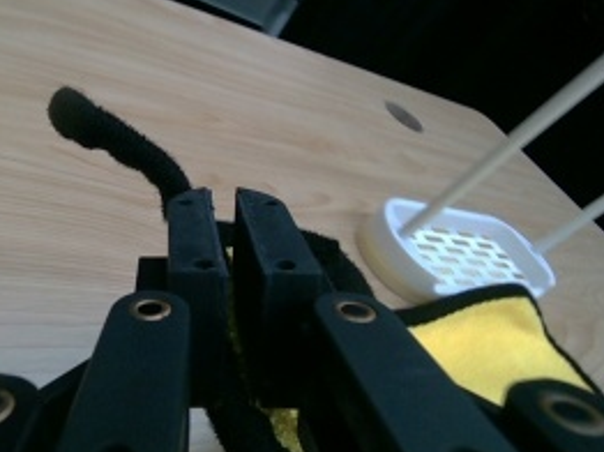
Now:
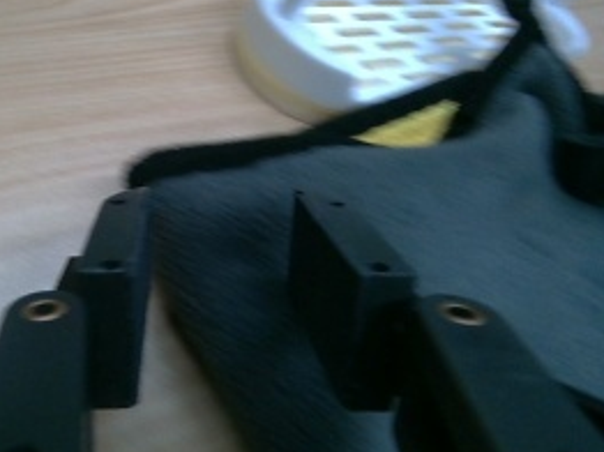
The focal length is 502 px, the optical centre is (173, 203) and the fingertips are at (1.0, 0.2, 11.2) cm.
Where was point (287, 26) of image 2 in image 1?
[401, 241]
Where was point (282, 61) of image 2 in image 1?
[397, 260]
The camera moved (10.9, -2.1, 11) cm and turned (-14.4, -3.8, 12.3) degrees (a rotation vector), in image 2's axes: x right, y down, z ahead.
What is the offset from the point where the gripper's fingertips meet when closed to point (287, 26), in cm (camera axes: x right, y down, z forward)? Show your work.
In image 1: (401, 241)
Lens distortion: small
With the camera's turn undone = (401, 241) rotated by (14.4, 3.8, -12.3) degrees = (438, 57)
Shift in x = 438 - 287 = 151 px
Pixels from centre = 438 - 173 = 265 px
Depth = (focal length * move right - pixels from centre * move ahead) / shift = (502 * 10.9 - 265 * 11) / 151 = (5471.8 - 2915) / 151 = 2556.8 / 151 = 16.9 cm
Right of the camera = (x - centre x) * depth / focal length = (287 - 173) * 16.9 / 502 = 3.8 cm
Down from the camera = (y - centre y) * depth / focal length = (26 - 203) * 16.9 / 502 = -6.0 cm
From the fingertips = (right, down, depth) - fingertips = (3.8, -6.0, 16.9) - (1.0, 0.2, 11.2) = (2.8, -6.2, 5.7) cm
Between the fingers? no
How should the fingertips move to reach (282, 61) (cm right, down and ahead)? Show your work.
In image 1: (397, 260)
Lens distortion: small
With the camera's turn undone = (397, 260) rotated by (14.4, 3.8, -12.3) degrees = (436, 78)
Shift in x = 436 - 282 = 154 px
Pixels from centre = 436 - 173 = 263 px
Depth = (focal length * move right - pixels from centre * move ahead) / shift = (502 * 10.9 - 263 * 11) / 154 = (5471.8 - 2893) / 154 = 2578.8 / 154 = 16.7 cm
Right of the camera = (x - centre x) * depth / focal length = (282 - 173) * 16.7 / 502 = 3.6 cm
Down from the camera = (y - centre y) * depth / focal length = (61 - 203) * 16.7 / 502 = -4.7 cm
From the fingertips = (right, down, depth) - fingertips = (3.6, -4.7, 16.7) - (1.0, 0.2, 11.2) = (2.6, -4.9, 5.5) cm
Between the fingers? no
